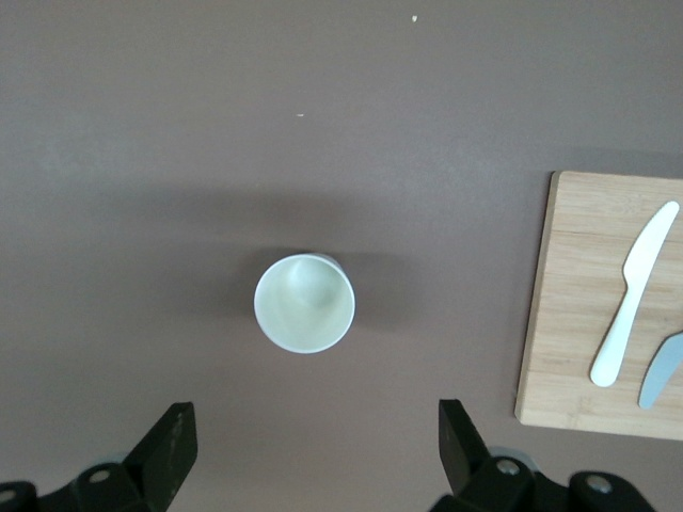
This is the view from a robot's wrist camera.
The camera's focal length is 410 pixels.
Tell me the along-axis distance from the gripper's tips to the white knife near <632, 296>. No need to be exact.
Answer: It's 19 cm.
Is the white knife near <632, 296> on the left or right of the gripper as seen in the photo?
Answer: It's right for the white knife near <632, 296>.
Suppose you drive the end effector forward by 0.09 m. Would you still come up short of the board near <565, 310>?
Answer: yes
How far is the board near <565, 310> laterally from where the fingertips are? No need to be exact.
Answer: For the board near <565, 310>: 21 cm to the right.
